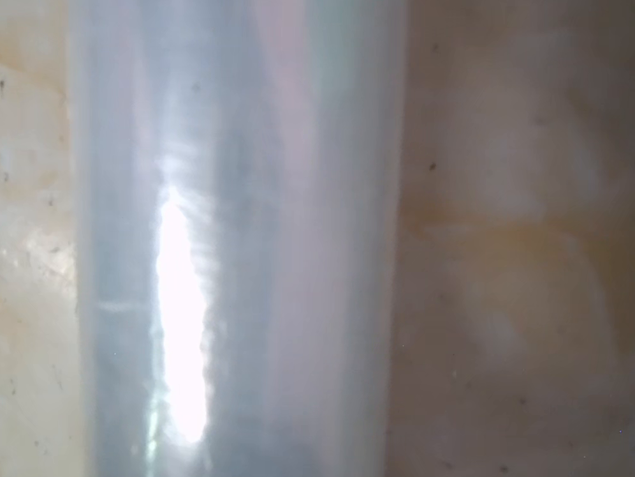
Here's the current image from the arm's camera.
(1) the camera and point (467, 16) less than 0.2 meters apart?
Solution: Yep.
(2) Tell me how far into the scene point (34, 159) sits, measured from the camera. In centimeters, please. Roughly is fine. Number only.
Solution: 9
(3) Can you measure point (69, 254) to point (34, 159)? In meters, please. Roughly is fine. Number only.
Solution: 0.02
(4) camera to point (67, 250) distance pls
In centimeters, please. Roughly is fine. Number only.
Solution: 9
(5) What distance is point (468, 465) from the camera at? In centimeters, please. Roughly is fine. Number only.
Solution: 10
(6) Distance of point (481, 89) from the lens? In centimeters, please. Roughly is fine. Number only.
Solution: 9
